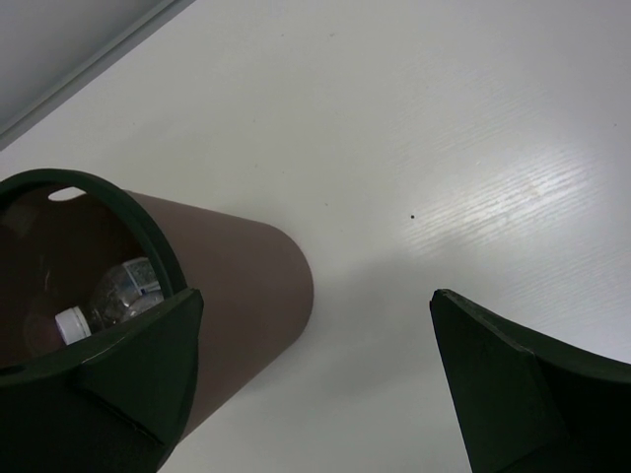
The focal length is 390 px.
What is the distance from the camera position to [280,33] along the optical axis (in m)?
0.44

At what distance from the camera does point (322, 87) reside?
16.70 inches

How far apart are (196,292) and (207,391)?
96 mm

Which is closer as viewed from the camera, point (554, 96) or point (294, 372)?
point (554, 96)

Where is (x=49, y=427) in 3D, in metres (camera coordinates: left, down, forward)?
(0.047, 0.032, 0.066)

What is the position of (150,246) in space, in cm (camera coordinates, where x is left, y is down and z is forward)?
(8.5, 0.3, 19.0)

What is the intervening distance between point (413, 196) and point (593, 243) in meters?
0.17

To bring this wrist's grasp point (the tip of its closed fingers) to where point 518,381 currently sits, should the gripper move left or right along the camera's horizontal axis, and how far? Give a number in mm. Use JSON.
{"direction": "right", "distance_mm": 46}

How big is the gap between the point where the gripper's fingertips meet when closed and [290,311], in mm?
214

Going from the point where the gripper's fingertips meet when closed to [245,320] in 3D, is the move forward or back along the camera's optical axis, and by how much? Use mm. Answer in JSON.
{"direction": "forward", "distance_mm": 108}

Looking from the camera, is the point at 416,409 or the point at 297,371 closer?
the point at 416,409

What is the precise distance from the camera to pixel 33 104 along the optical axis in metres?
0.58

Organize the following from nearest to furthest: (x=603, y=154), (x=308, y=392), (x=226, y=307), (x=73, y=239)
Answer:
(x=226, y=307) → (x=73, y=239) → (x=603, y=154) → (x=308, y=392)

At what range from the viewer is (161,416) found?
0.11m

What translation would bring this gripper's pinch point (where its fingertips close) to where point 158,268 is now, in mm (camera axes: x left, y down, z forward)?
(78, -8, 40)

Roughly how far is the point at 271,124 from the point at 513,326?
1.281 feet

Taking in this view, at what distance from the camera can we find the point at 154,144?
49.4 cm

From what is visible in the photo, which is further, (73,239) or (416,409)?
(416,409)

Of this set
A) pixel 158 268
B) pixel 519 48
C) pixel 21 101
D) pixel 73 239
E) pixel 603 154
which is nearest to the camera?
pixel 158 268

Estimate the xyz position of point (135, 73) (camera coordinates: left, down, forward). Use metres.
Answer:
(0.246, -0.221, 0.505)

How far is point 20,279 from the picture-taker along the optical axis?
0.982 ft

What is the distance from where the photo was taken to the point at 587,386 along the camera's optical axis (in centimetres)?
6.3

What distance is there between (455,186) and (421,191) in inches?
1.31

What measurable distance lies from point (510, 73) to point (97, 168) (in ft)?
1.69

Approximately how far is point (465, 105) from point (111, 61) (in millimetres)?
471

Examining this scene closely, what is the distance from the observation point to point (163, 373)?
112 mm

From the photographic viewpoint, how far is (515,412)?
0.284 feet
